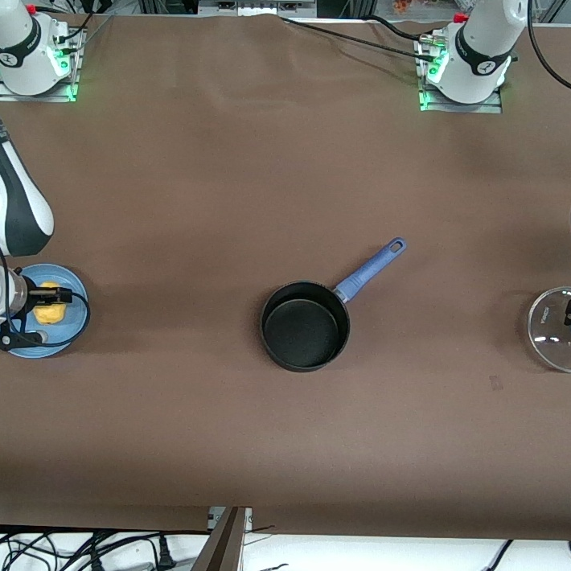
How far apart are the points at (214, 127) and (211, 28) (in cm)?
28.8
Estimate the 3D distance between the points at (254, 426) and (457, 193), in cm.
68.0
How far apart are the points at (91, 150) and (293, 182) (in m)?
0.471
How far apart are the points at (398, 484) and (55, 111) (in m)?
1.105
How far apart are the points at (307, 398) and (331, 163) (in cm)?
53.4
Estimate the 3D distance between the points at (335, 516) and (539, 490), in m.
0.384
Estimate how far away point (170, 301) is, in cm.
109.6
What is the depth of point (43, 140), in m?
1.220
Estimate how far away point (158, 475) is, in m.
0.987
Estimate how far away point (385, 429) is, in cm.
101.3
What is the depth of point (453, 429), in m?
1.010
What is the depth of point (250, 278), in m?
1.112
